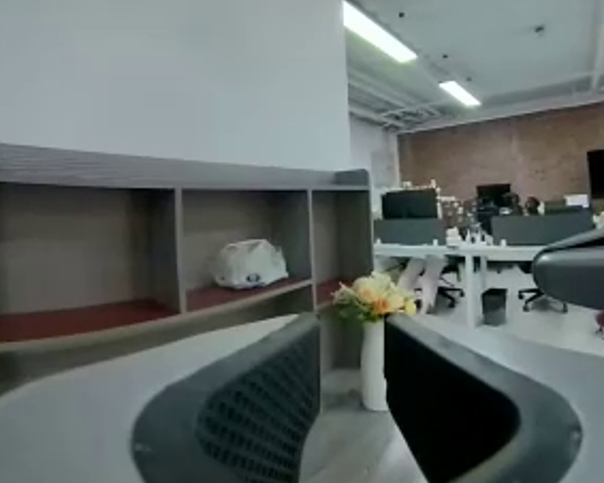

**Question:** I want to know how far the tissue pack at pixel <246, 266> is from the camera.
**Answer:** ~0.678 meters

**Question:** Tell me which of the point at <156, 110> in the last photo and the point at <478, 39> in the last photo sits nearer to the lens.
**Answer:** the point at <156, 110> in the last photo

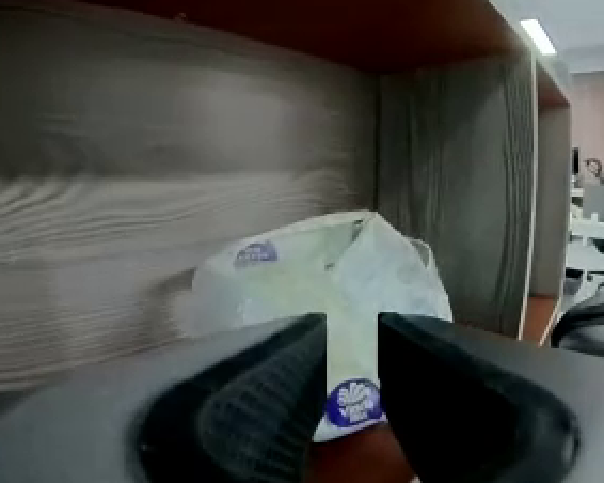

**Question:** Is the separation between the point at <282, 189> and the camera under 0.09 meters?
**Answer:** no

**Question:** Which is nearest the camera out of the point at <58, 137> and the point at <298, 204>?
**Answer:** the point at <58, 137>

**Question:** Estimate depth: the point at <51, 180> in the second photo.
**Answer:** ~0.133 meters

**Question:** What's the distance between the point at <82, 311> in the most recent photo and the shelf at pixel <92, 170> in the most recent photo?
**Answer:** ~0.070 meters

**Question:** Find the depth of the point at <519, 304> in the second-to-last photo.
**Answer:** ~2.938 meters

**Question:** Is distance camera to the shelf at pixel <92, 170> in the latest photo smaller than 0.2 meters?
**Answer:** yes

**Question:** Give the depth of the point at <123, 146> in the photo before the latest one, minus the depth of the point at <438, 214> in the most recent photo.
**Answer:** 0.312 meters

